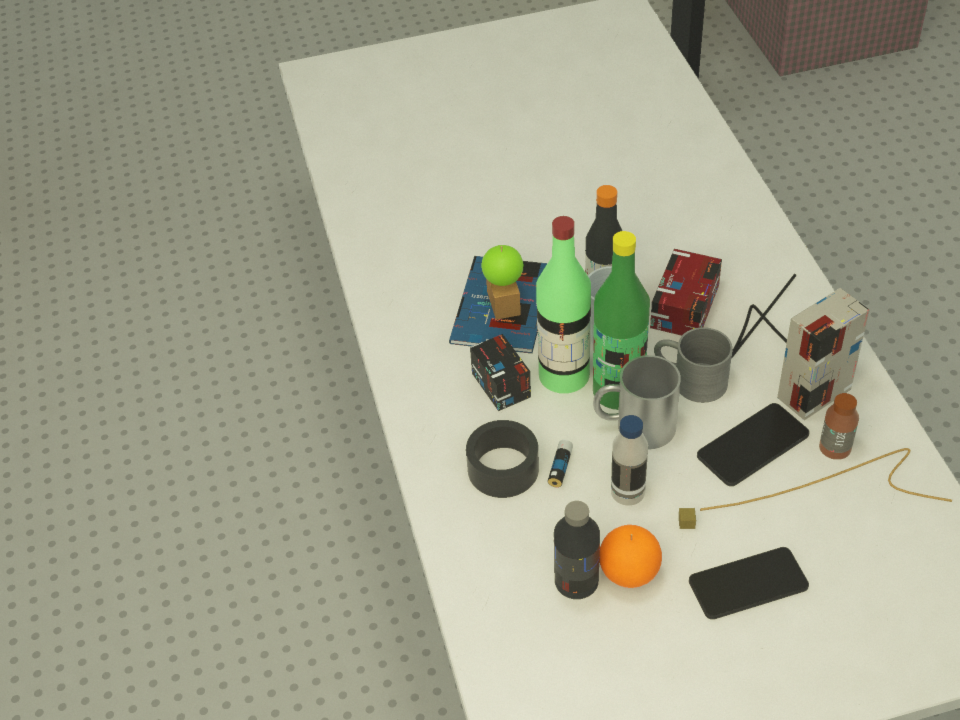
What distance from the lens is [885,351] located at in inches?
110.72

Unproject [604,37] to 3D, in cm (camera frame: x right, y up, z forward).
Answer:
(23.8, 61.7, 258.4)

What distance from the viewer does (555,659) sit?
1.692 m

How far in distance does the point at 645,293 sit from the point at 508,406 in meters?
0.279

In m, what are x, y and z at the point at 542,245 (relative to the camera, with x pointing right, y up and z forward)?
(0.102, 0.187, 2.202)

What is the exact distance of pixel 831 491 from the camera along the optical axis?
6.049ft

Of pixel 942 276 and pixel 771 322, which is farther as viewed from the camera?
pixel 942 276

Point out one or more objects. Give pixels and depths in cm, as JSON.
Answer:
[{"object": "bottle", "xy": [619, 319], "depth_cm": 182.2}]

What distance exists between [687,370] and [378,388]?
17.94 inches

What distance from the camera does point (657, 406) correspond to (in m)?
1.840

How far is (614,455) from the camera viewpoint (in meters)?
1.785

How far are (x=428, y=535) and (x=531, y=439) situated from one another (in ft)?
0.638

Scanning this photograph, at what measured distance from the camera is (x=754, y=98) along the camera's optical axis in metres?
3.406

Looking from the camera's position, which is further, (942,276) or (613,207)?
(942,276)

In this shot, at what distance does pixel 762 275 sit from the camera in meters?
2.130

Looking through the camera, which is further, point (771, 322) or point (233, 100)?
point (233, 100)

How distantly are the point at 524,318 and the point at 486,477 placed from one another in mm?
335

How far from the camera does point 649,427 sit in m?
1.872
